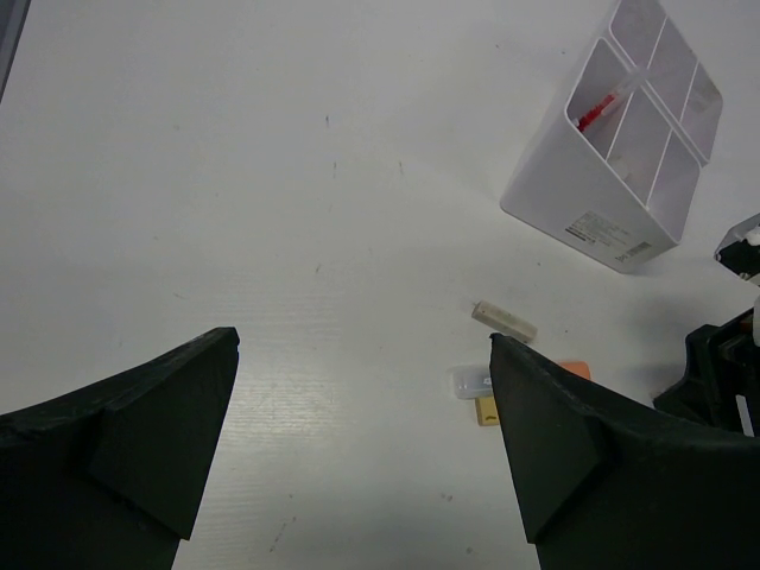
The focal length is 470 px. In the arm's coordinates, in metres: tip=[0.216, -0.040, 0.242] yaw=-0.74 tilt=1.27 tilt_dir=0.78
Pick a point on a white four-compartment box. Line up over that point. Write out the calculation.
White four-compartment box: at (608, 189)
Where the gripper would land: (328, 420)
Offset right in the picture ≈ 0.206 m
Offset up in the picture ≈ 0.169 m
Picture right, in the arm's axes = (cos(yaw), sin(yaw)) = (cos(-0.74), sin(-0.74)) = (0.738, -0.674)
Picture up, in the arm's axes = (-sin(yaw), cos(yaw)) = (0.674, 0.738)
Move = offset right × picture right + offset up × picture up = 0.206 × (0.738, -0.674) + 0.169 × (0.674, 0.738) = (0.266, -0.014) m
Target = tip + move = (0.216, -0.040) + (0.266, -0.014) = (0.482, -0.054) m
Distance to move = √(0.266² + (-0.014)²) = 0.266 m
Lined up before moving (within 0.02 m)? 0.266 ≥ 0.02, so no
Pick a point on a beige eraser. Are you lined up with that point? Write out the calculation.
Beige eraser: at (487, 314)
Where the gripper would land: (328, 420)
Offset right in the picture ≈ 0.129 m
Offset up in the picture ≈ 0.088 m
Picture right, in the arm's axes = (cos(yaw), sin(yaw)) = (cos(-0.74), sin(-0.74)) = (0.738, -0.674)
Picture up, in the arm's axes = (-sin(yaw), cos(yaw)) = (0.674, 0.738)
Move = offset right × picture right + offset up × picture up = 0.129 × (0.738, -0.674) + 0.088 × (0.674, 0.738) = (0.155, -0.022) m
Target = tip + move = (0.216, -0.040) + (0.155, -0.022) = (0.371, -0.062) m
Distance to move = √(0.155² + (-0.022)²) = 0.157 m
Lined up (within 0.02 m)? 0.157 ≥ 0.02, so no
